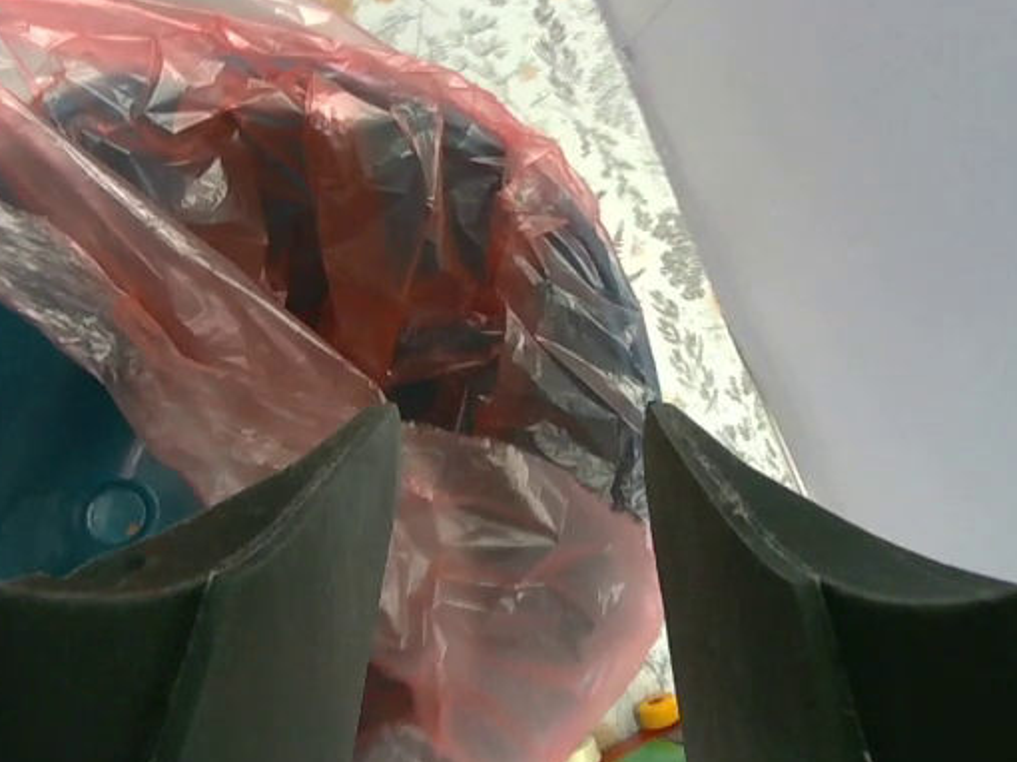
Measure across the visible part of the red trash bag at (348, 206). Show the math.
Real span ≈ 16.0 cm
Edge pixels: (115, 400), (484, 94)
Apparent span = √((484 - 115)² + (400 - 94)²) = 479 px
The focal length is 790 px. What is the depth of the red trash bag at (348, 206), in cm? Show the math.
Depth = focal length × real span / apparent span = 790 × 16.0 / 479 = 26.4 cm
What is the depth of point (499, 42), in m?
0.65
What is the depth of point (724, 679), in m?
0.09
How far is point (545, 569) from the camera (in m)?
0.23
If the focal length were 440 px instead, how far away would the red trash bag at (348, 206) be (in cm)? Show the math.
Depth = focal length × real span / apparent span = 440 × 16.0 / 479 = 14.7 cm
